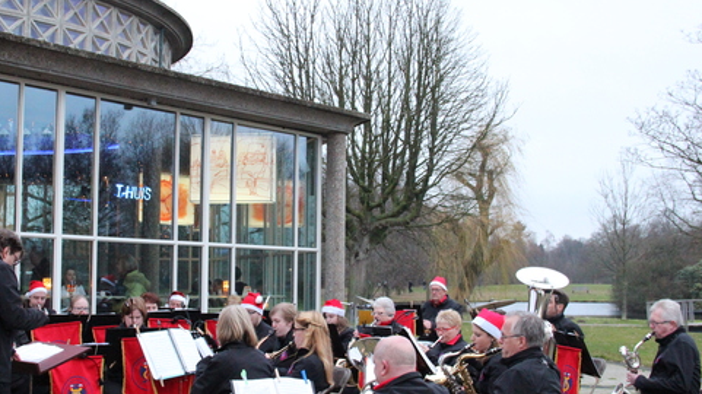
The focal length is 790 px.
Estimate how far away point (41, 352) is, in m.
5.69
